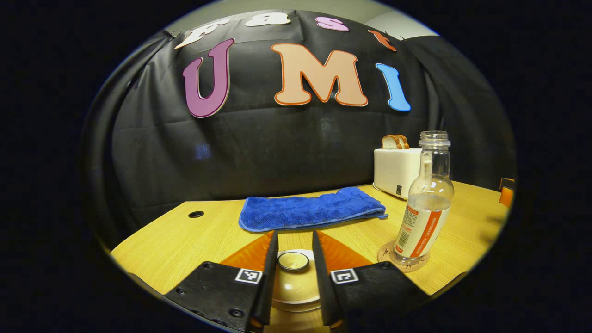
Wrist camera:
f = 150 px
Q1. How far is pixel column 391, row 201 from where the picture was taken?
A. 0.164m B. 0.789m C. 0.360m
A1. C.

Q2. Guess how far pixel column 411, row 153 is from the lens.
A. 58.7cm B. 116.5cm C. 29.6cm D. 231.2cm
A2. C.

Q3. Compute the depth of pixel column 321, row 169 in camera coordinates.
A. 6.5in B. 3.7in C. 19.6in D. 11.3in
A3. C.

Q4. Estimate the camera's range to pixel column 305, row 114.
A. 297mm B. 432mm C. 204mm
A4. B.

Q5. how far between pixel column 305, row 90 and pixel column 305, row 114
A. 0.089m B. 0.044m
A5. A.

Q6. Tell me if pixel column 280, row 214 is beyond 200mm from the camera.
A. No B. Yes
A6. B.

